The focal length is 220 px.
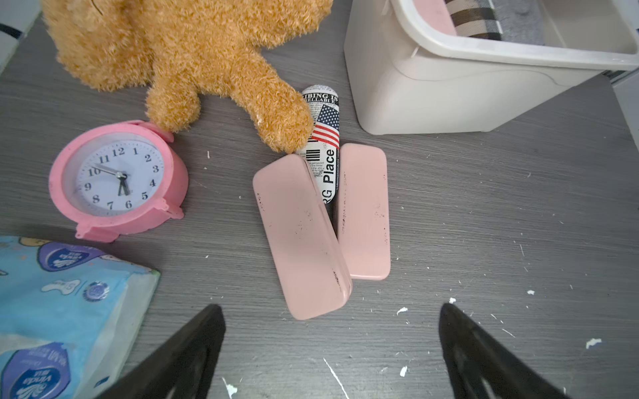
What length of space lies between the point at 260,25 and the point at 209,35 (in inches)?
2.17

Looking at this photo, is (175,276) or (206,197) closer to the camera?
(175,276)

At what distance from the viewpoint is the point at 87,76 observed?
0.24 m

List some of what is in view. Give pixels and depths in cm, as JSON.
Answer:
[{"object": "newspaper-print case", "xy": [326, 138], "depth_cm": 28.8}, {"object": "pink alarm clock", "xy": [117, 180], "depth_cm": 22.0}, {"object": "blue tissue packet", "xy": [62, 304], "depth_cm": 16.7}]

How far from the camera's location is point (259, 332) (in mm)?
243

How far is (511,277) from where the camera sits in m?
0.33

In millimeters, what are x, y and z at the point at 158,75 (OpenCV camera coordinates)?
(-185, -121, 246)

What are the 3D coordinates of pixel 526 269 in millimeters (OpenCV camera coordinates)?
(310, 112, 343)

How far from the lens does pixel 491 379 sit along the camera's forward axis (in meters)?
0.07

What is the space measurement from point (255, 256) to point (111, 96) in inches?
10.14

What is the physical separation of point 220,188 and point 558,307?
1.684 ft

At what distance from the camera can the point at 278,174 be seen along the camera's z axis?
0.26m

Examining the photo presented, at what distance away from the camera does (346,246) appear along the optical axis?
10.15 inches

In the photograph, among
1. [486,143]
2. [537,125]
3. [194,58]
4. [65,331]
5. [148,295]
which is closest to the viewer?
[65,331]

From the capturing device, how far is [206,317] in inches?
3.38

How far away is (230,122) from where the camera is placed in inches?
12.04

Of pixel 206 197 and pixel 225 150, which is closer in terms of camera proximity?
pixel 206 197

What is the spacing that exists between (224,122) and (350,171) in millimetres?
182
